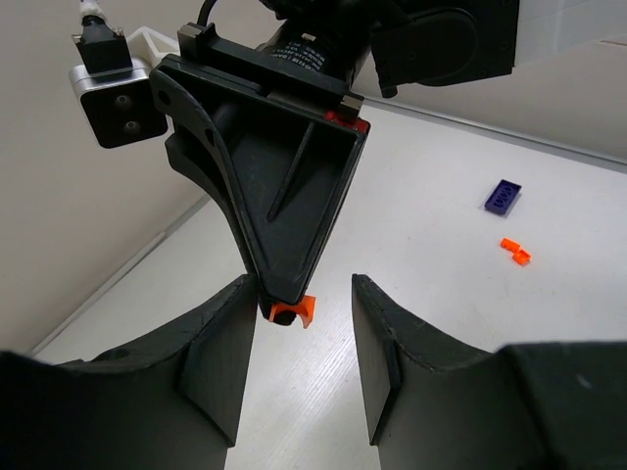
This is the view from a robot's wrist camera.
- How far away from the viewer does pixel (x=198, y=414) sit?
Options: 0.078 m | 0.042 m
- 0.078 m
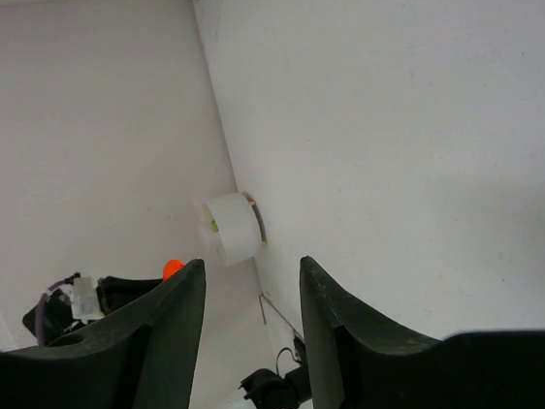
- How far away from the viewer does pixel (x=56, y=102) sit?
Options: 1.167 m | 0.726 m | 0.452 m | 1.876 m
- 0.726 m
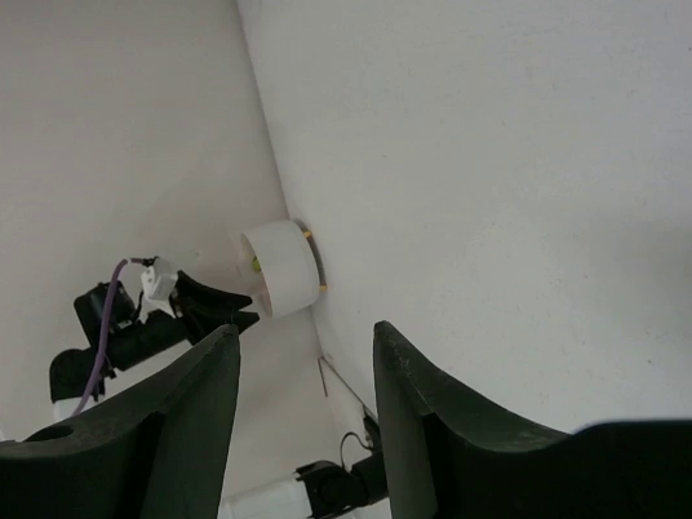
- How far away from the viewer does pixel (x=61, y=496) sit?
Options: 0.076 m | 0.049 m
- 0.049 m
